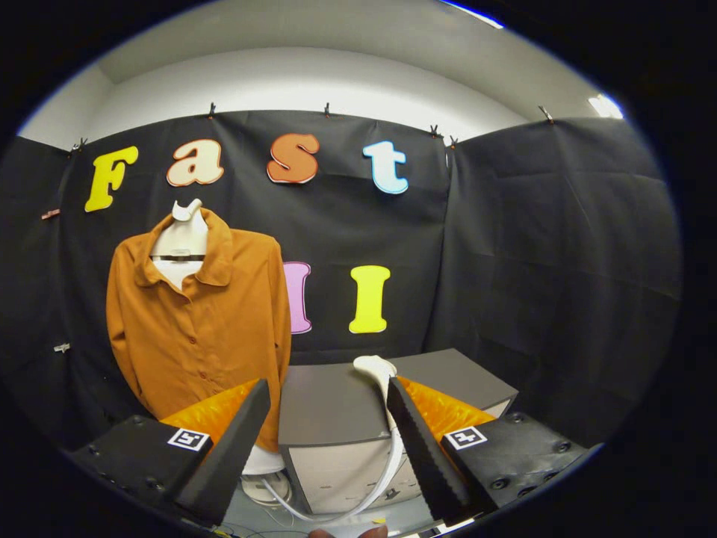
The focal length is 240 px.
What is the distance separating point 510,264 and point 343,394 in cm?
80.0

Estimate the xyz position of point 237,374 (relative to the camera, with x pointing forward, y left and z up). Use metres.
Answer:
(0.418, 0.247, -0.252)

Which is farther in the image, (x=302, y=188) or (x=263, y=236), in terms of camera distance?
(x=302, y=188)

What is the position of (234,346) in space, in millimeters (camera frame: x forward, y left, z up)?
(420, 245, -177)

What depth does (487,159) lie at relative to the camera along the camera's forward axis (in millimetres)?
903

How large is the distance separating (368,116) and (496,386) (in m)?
1.24

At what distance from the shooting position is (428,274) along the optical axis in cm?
106.7

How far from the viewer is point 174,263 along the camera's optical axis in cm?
39.0

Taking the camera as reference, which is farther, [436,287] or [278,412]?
[436,287]

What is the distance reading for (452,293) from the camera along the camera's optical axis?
41.19 inches

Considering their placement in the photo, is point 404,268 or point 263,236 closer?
point 263,236

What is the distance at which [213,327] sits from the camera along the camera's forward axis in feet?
1.34

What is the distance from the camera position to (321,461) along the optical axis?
1.001ft

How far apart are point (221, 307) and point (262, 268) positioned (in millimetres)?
122

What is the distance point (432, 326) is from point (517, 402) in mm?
585

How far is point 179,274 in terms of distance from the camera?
38.6cm

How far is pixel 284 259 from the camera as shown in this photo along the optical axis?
853 millimetres
